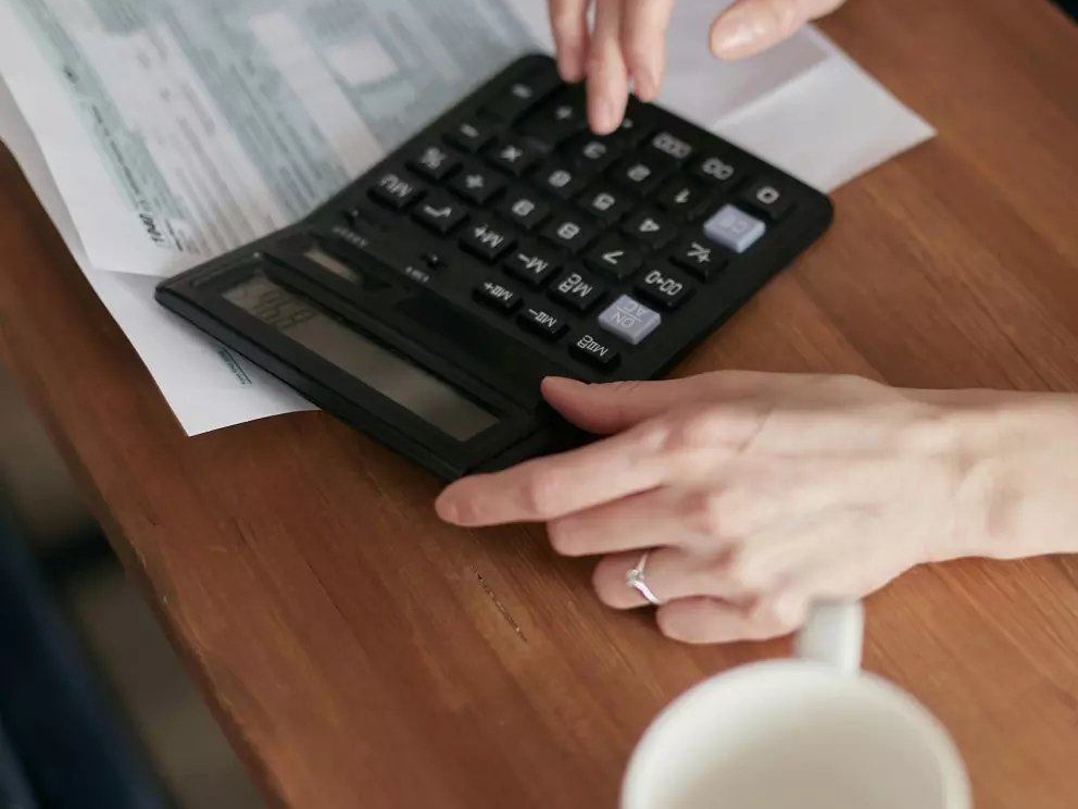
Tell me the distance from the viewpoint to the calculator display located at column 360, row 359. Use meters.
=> 0.660 m.
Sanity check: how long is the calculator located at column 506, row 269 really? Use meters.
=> 0.211 m.
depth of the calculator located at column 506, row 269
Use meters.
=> 0.686 m.
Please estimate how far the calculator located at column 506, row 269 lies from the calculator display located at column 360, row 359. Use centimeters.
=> 6.0 cm.
